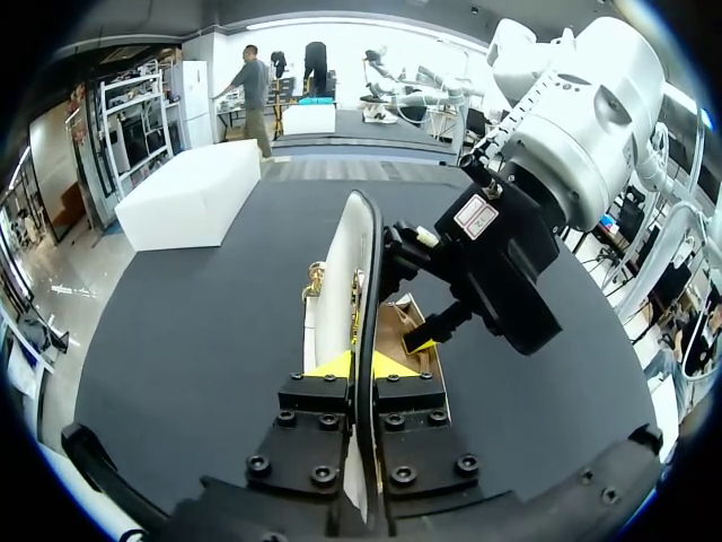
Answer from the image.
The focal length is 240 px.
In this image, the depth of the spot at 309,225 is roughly 0.543 meters.
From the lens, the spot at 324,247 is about 0.486 meters away.
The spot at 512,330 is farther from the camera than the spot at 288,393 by 0.047 meters.
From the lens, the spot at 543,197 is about 0.119 meters away.
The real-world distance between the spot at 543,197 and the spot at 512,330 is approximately 0.090 meters.
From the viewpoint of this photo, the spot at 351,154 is 1.135 meters away.
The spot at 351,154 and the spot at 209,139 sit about 4.744 meters from each other.
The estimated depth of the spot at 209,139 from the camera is 3.833 meters.
